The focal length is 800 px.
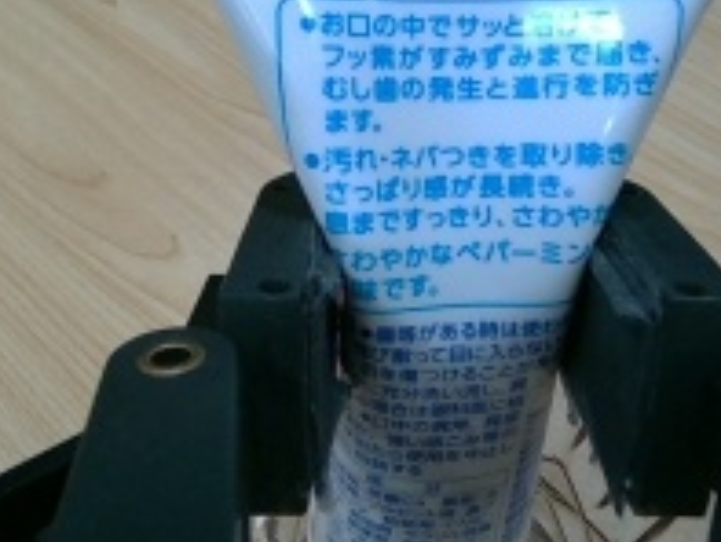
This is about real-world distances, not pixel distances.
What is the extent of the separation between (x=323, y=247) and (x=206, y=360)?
0.020 meters

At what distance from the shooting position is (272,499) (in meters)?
0.084

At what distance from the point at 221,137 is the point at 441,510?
0.689ft

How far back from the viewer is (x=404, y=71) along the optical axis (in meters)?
0.080

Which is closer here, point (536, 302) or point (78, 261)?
point (536, 302)

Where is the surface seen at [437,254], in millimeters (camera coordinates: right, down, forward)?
(8, -2, 86)

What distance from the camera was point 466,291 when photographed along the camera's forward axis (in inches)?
3.44

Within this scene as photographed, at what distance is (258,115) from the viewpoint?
0.288m

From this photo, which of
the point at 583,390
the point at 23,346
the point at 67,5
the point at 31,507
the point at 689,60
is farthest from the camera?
the point at 67,5

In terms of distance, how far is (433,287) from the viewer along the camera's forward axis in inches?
3.43

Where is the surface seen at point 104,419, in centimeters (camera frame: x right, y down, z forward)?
(-2.1, 1.2, 6.7)

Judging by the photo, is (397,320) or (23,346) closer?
(397,320)

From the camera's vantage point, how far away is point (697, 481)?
0.082m

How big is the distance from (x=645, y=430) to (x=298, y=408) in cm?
3.5

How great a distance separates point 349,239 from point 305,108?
0.015 m

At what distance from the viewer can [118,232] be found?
26.4 cm

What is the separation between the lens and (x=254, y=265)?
8.2 cm

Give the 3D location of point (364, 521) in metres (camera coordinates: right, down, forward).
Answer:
(0.001, 0.031, 0.101)

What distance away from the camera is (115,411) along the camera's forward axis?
0.068 metres

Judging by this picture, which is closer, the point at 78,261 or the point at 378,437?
the point at 378,437

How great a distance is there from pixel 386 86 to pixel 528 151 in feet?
0.054

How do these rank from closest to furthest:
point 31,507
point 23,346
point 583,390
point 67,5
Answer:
point 31,507, point 583,390, point 23,346, point 67,5
